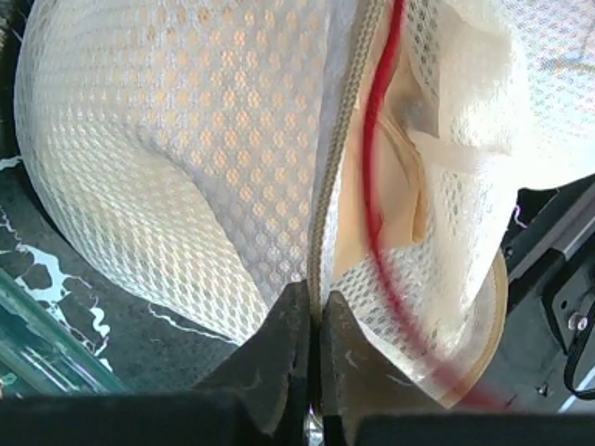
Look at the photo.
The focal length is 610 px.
When the point at (196, 356) and the point at (406, 332) are compared by distance to the camera, the closer is the point at (406, 332).
The camera is separated from the point at (513, 276) by 39.1 cm.
Measured from the camera, the farther of the point at (27, 233) and the point at (338, 356) is the point at (27, 233).
Measured from the camera, the point at (462, 186) is 20.2 cm away.
The distance of the point at (338, 356) from the point at (27, 233) is about 16.1 cm.
The photo places the point at (11, 112) at a depth of 20.8 cm.
Taking depth into account, the point at (406, 332) and the point at (513, 276) are 21.3 cm apart.
